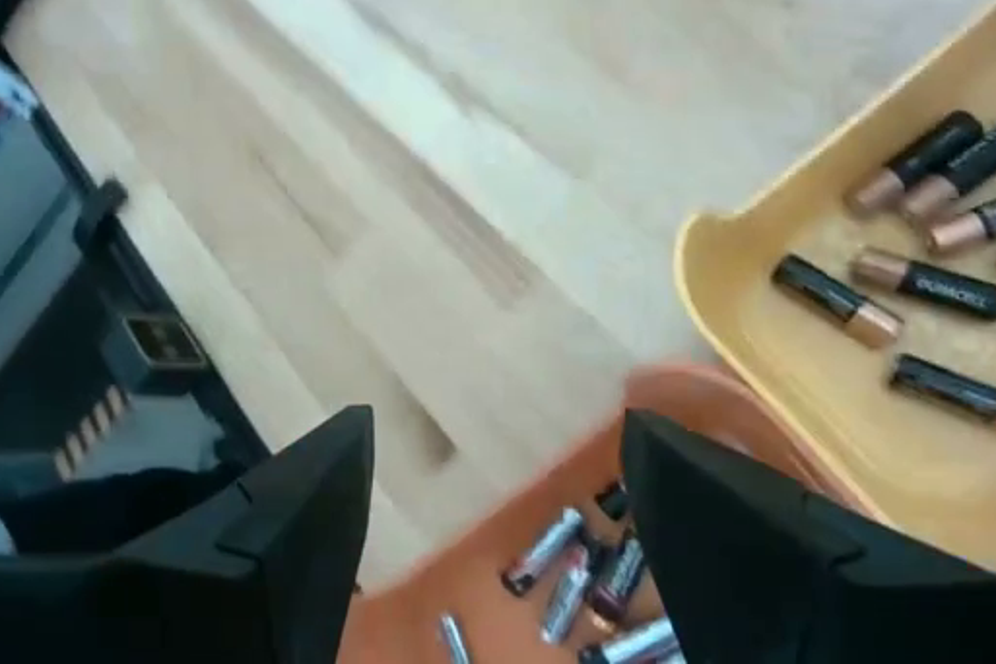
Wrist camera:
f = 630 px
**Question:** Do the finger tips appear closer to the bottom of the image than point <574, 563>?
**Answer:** no

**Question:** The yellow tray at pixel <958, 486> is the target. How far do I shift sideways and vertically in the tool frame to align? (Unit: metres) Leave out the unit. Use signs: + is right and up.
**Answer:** 0.177, -0.081

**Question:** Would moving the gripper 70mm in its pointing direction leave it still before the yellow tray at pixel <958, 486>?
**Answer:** yes

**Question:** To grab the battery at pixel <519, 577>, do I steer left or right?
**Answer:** right

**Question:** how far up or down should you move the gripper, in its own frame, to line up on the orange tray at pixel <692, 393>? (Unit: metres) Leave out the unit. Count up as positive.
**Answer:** -0.046

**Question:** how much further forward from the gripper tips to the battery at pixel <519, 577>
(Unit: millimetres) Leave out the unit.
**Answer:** 131

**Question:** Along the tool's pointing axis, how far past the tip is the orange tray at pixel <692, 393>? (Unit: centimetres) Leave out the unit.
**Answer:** 10.0

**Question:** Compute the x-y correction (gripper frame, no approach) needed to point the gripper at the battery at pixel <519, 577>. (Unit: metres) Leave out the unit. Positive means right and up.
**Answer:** 0.025, -0.157

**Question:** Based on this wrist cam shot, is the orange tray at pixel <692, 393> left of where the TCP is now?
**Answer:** no

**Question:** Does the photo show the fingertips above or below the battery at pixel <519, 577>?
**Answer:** above

